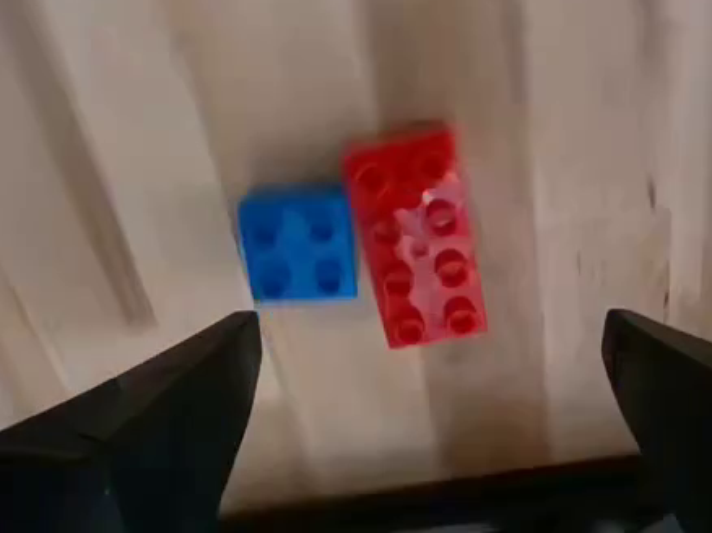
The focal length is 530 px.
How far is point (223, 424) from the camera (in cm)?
8.8
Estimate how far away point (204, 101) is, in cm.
16.0
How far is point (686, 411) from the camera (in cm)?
8.1
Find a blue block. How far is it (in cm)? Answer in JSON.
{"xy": [296, 221], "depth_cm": 15.2}
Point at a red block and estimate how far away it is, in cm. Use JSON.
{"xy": [407, 192], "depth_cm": 14.6}
